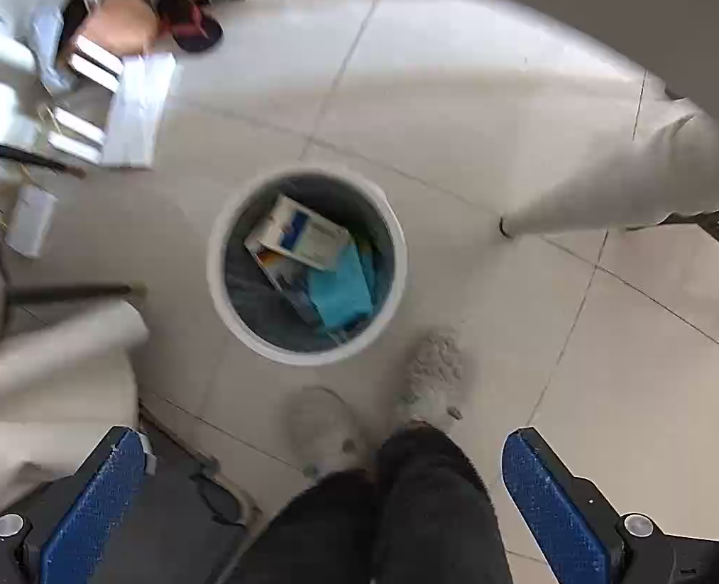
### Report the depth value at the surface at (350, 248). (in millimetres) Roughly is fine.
664 millimetres.

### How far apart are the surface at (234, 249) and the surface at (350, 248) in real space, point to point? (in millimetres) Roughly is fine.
178 millimetres.

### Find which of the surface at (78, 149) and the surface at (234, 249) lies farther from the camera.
The surface at (78, 149).

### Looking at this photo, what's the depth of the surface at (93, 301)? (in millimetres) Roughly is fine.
680 millimetres.

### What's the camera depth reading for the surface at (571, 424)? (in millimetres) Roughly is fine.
754 millimetres.

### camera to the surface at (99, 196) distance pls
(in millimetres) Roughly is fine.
836 millimetres.

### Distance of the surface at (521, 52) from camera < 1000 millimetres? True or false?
True.

